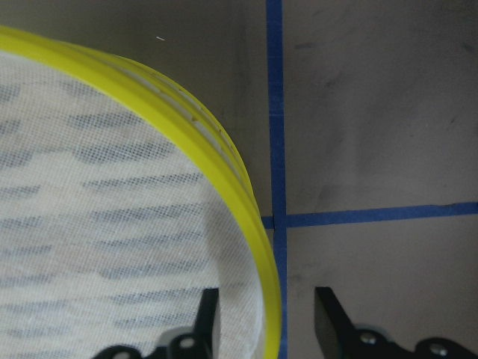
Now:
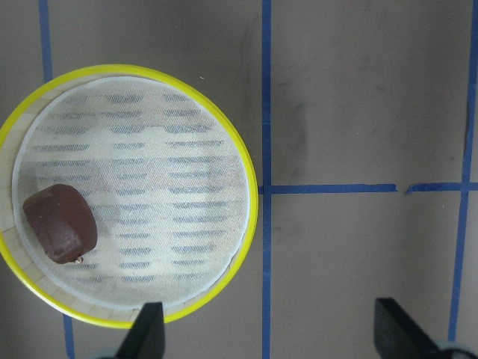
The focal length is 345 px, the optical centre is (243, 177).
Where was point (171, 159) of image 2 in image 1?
[97, 216]
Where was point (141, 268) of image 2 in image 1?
out of view
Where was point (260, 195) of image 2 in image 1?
[269, 231]
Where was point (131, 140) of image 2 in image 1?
[8, 183]
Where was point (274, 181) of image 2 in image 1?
[291, 208]
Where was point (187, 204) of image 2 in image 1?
[138, 297]
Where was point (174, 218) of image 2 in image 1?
[116, 323]
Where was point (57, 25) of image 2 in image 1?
out of view
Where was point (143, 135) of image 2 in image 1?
[33, 171]
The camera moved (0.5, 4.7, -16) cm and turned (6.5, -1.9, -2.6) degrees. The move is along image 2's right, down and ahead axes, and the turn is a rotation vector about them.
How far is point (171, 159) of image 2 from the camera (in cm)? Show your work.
In image 1: (97, 216)
Lens distortion: small
Without the rotation = (97, 216) rotated by (-6.5, 1.9, 2.6) degrees = (105, 249)
Parallax in y = 249 - 159 = 90 px
Pixels from centre = 249 - 177 = 72 px
Depth = (focal length · move down - pixels from centre · move ahead) / parallax = (345 · 4.7 - 72 · (-16)) / 90 = (1621.5 - (-1152)) / 90 = 2773.5 / 90 = 30.8 cm
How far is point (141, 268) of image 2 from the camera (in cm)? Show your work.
In image 1: out of view, so can't triangulate
Depth ≈ 32.3 cm
